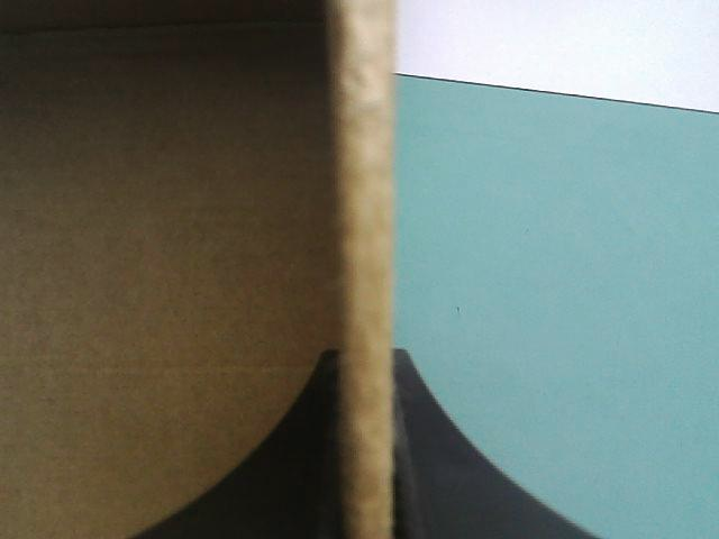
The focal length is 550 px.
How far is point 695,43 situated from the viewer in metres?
0.483

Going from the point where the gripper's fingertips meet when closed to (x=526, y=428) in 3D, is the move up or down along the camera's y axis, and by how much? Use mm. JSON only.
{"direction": "down", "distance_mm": 97}

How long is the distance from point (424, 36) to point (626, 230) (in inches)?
9.74

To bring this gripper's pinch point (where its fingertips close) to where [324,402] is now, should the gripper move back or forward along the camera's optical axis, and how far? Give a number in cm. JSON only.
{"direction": "back", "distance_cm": 2.8}

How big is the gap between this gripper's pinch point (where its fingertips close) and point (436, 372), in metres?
0.299

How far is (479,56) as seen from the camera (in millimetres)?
506

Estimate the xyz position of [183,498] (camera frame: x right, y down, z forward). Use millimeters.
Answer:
(-58, 84, 186)

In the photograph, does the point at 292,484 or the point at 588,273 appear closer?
the point at 292,484

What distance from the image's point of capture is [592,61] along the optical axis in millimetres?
493

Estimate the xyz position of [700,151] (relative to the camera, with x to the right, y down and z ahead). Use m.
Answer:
(0.277, -0.075, 0.454)

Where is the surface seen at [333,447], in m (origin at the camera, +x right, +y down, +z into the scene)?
(-0.004, 0.030, 0.081)

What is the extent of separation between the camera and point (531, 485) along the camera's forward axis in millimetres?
377

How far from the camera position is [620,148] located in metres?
0.460

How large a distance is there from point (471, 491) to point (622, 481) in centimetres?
36.6

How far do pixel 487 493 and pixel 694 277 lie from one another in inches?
16.42

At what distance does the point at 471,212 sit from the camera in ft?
1.481

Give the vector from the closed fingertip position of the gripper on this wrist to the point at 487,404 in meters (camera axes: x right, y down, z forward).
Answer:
(0.091, 0.083, 0.276)

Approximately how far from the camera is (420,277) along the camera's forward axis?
0.436 metres

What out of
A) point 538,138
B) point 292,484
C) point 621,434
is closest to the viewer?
point 292,484

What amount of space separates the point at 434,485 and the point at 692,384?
15.47 inches

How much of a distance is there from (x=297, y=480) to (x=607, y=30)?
0.527m

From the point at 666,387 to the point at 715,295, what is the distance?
8.0 centimetres

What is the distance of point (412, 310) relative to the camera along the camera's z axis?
0.427 meters

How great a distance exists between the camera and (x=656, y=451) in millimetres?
376

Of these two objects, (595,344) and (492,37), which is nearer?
(595,344)

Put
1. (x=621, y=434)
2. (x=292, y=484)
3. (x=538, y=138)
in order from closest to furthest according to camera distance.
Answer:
(x=292, y=484), (x=621, y=434), (x=538, y=138)
